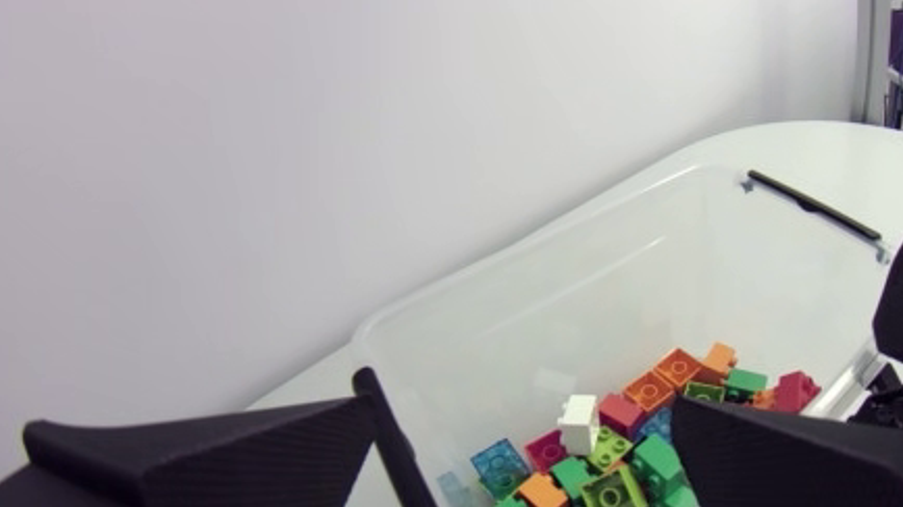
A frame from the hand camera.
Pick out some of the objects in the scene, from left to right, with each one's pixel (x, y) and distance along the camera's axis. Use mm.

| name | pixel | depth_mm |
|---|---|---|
| blue toy brick | [500, 468] | 311 |
| red toy brick | [548, 449] | 336 |
| lime green toy brick | [571, 474] | 306 |
| lime green toy brick | [610, 447] | 330 |
| red toy brick | [618, 414] | 339 |
| orange toy brick | [650, 391] | 364 |
| lime green toy brick | [656, 462] | 269 |
| orange toy brick | [679, 368] | 374 |
| orange toy brick | [714, 366] | 353 |
| green toy brick | [741, 385] | 332 |
| red toy brick | [795, 391] | 273 |

